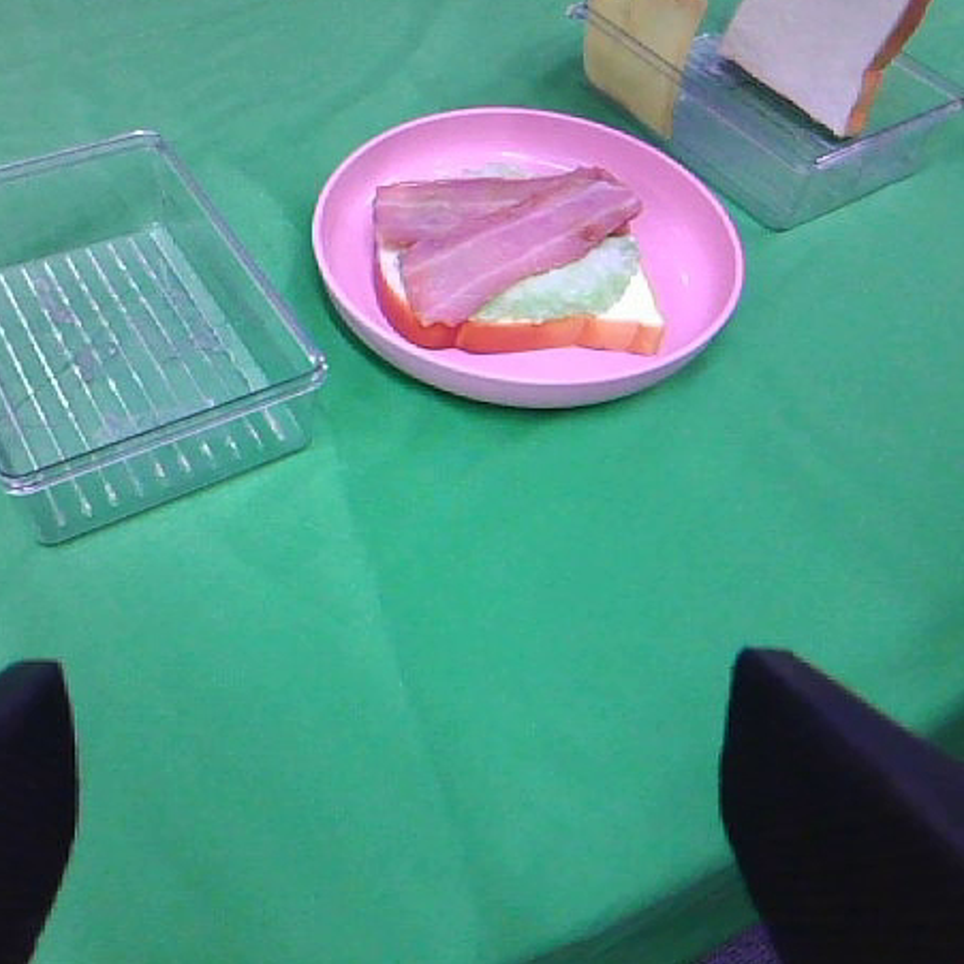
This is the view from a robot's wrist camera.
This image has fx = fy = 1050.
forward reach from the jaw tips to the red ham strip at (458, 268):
40 cm
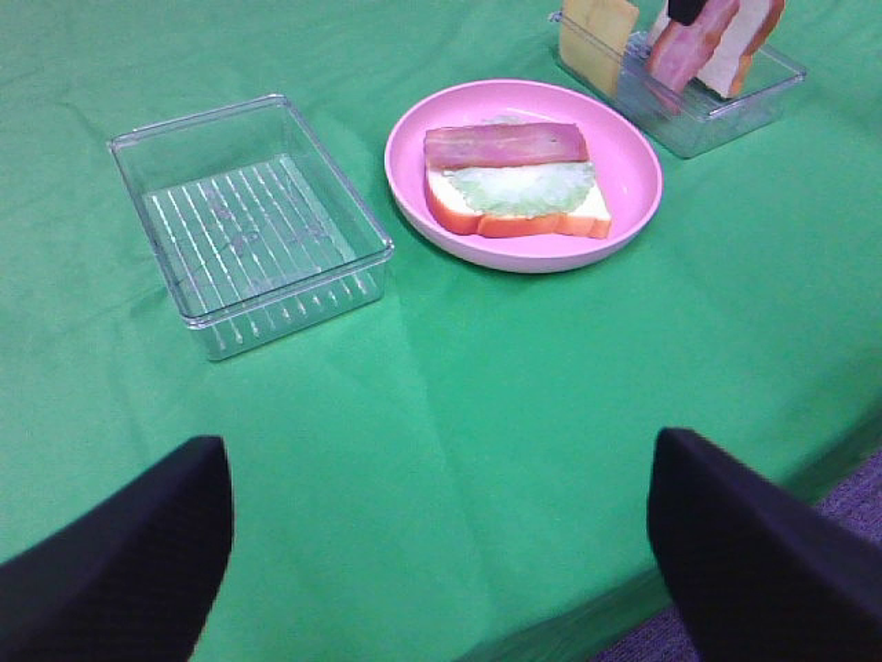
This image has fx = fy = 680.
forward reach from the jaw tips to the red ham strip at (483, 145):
44 cm
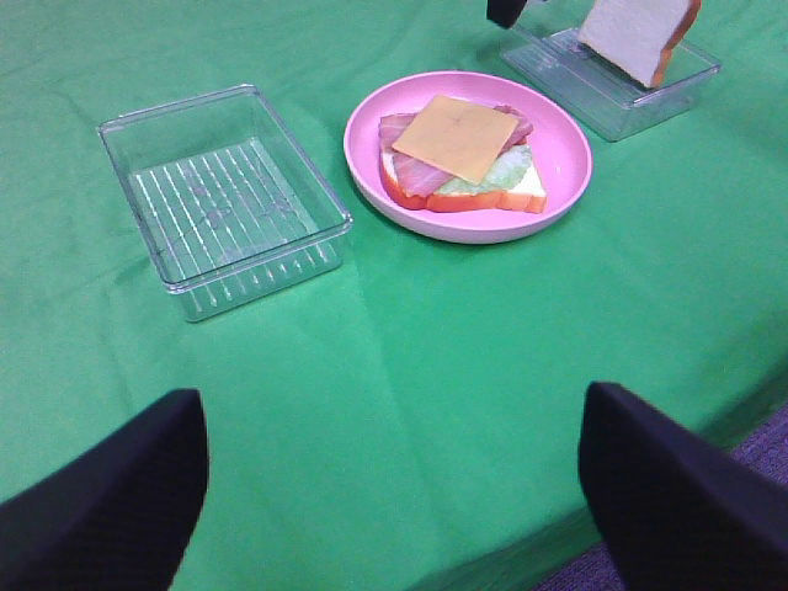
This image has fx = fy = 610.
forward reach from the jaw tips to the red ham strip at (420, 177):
39 cm
